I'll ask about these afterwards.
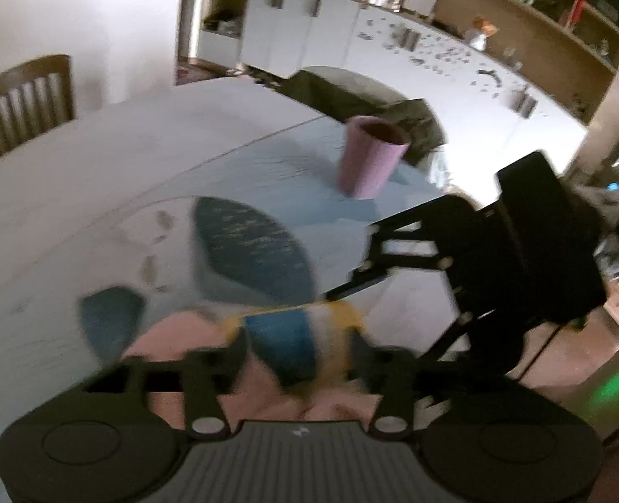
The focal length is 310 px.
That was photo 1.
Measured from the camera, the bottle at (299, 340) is 8 inches away.
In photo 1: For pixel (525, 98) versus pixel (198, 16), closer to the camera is pixel (525, 98).
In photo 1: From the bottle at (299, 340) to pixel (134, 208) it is 10 inches.
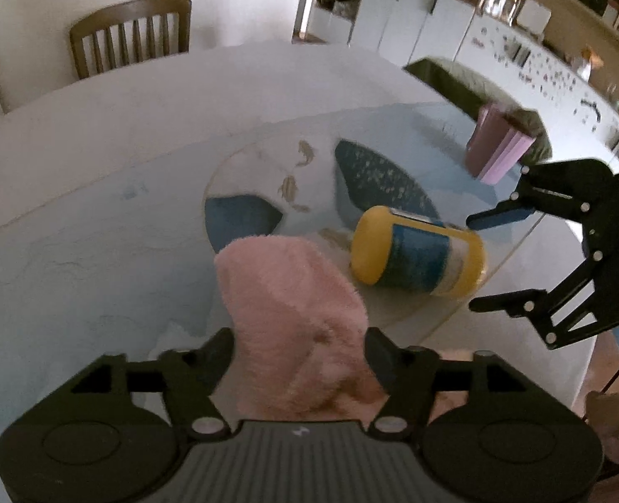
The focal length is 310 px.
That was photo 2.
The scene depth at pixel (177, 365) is 3 inches.
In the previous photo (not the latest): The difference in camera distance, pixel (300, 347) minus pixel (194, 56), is -93 inches.
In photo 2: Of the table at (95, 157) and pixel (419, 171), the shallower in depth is the table at (95, 157).
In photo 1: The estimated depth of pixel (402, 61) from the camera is 68 inches.
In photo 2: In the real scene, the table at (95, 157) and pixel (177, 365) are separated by 13 inches, point to point.
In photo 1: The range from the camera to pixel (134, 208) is 13 inches.
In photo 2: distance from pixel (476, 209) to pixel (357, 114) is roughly 9 inches
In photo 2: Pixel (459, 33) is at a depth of 62 inches.
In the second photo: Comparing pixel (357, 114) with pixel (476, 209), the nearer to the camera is pixel (476, 209).
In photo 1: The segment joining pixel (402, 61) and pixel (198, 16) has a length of 81 inches.
